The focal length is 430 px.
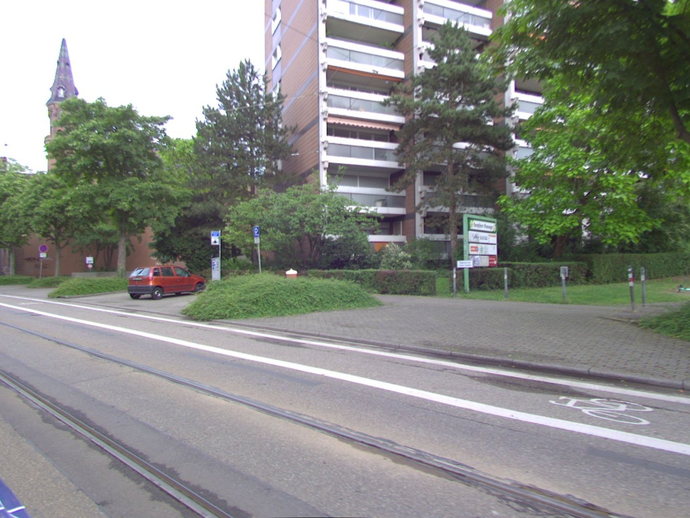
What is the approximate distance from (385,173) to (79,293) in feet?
61.2

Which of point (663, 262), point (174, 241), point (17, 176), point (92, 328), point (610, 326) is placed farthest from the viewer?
point (17, 176)

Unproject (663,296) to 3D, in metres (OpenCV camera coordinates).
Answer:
(10.43, 1.19, 14.73)

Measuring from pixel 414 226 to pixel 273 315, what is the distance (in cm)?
1555

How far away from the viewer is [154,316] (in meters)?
13.2

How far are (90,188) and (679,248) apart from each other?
99.1 ft

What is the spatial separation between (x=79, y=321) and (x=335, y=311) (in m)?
7.13

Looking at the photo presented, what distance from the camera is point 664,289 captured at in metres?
17.0

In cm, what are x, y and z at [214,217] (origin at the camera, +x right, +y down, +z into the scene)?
(-915, -278, 2954)

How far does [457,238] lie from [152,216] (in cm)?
1749

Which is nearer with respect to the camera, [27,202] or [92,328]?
[92,328]

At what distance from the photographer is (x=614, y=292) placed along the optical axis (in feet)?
51.7

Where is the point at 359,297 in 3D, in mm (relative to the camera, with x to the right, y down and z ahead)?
(428, 1180, 13673)

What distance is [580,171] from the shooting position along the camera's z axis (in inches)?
651

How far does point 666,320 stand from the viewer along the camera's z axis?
865 centimetres

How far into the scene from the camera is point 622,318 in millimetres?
9920

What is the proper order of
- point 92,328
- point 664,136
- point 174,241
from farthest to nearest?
point 174,241 > point 664,136 > point 92,328

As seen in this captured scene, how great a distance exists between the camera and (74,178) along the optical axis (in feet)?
74.2

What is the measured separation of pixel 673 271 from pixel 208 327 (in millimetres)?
22256

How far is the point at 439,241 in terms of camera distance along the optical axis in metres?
25.8

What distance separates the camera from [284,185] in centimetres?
2766

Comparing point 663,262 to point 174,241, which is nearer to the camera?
point 663,262

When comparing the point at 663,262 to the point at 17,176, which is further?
the point at 17,176
